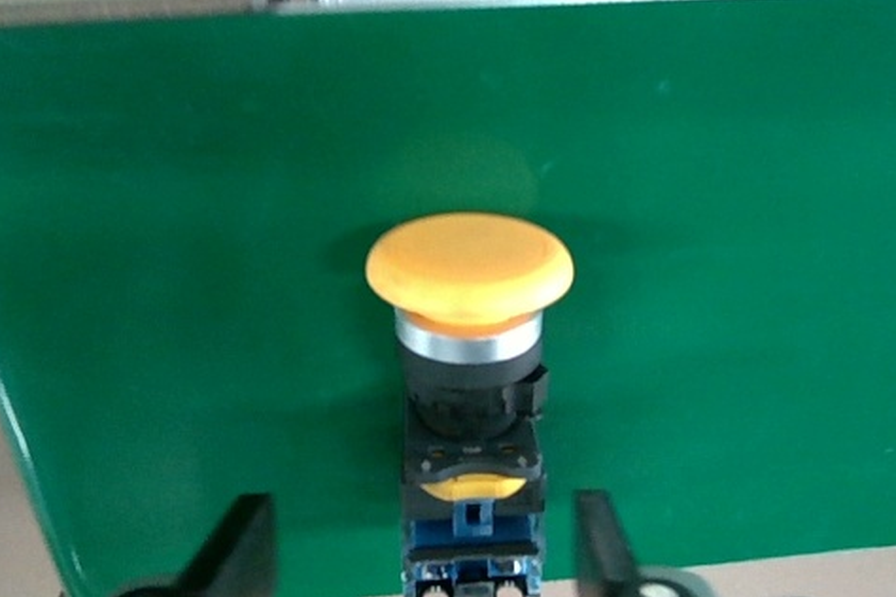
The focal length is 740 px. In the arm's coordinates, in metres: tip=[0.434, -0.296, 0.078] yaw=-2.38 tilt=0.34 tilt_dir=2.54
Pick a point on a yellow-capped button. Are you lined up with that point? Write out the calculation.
Yellow-capped button: pixel (467, 272)
Going straight down, the gripper lands at: (425, 524)
Error right in the image: about 0.011 m
Error up in the image: about 0.063 m
Image right, in the arm's axes = (cos(yaw), sin(yaw)) = (cos(-2.38), sin(-2.38)) = (-0.724, -0.690)
Image up, in the arm's axes = (-sin(yaw), cos(yaw)) = (0.690, -0.724)
Move = error right * image right + error up * image up = 0.011 * (-0.724, -0.690) + 0.063 * (0.690, -0.724) = (0.036, -0.053) m
Goal = tip + move = (0.434, -0.296) + (0.036, -0.053) = (0.470, -0.349) m
Length of the move = sqrt(0.036^2 + (-0.053)^2) = 0.064 m
Lined up (within 0.02 m)? 0.064 >= 0.02, so no
